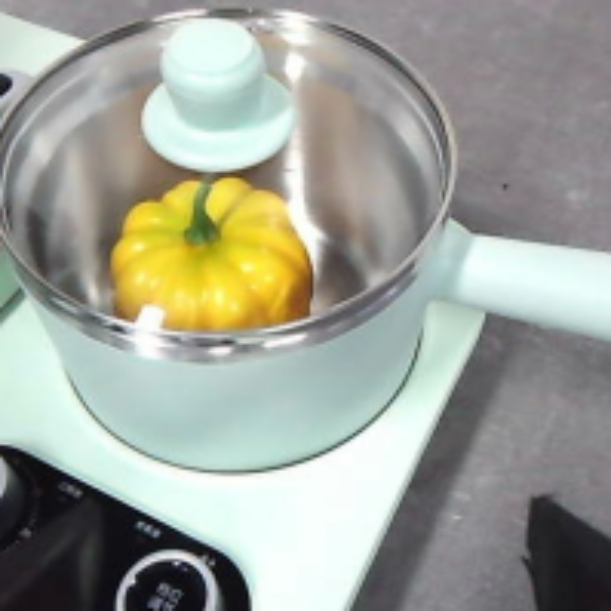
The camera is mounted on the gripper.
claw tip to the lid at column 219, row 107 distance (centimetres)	16.1
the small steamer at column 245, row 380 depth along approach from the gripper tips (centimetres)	12.2
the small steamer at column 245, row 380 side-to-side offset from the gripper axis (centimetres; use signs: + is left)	+2.1
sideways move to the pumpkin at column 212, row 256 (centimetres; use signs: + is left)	+3.7
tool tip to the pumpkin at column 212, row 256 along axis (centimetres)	18.6
